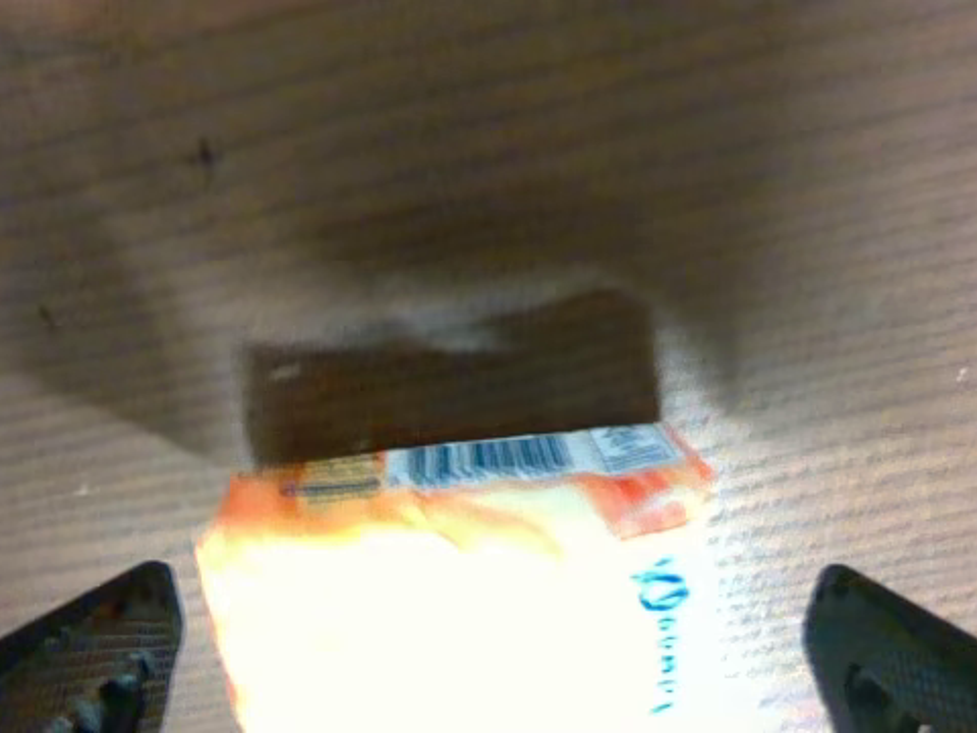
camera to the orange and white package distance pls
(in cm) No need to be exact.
Approx. 9cm

